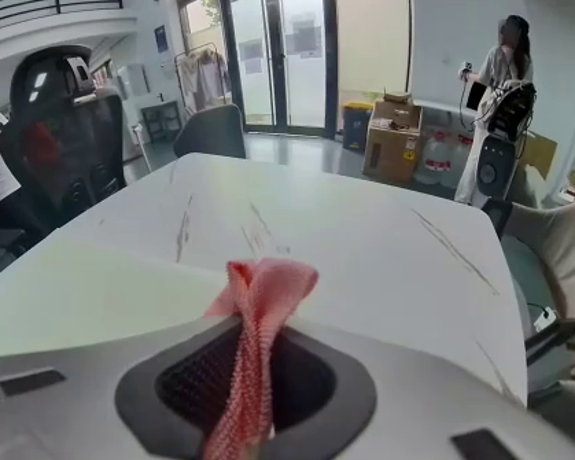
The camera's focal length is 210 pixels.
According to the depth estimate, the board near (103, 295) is 0.187 metres from the camera.
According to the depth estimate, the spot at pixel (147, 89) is 3.020 metres from the camera.
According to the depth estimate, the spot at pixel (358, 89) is 2.356 metres from the camera.
